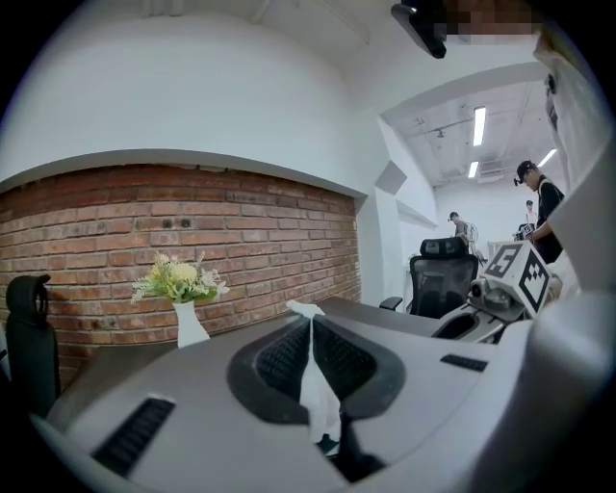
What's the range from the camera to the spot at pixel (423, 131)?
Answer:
I'd say 72.8 inches.
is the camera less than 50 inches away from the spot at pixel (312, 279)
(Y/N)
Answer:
Y.
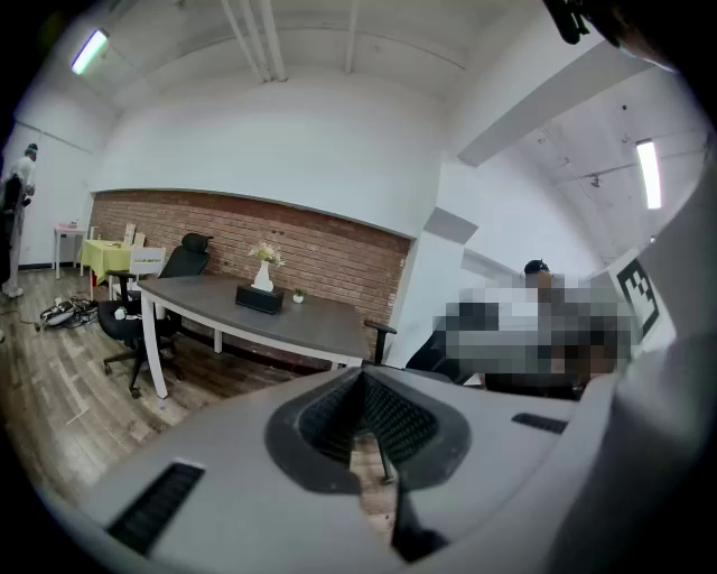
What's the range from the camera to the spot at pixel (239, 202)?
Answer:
I'd say 47.3 inches.
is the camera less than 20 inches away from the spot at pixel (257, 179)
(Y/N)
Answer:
N.
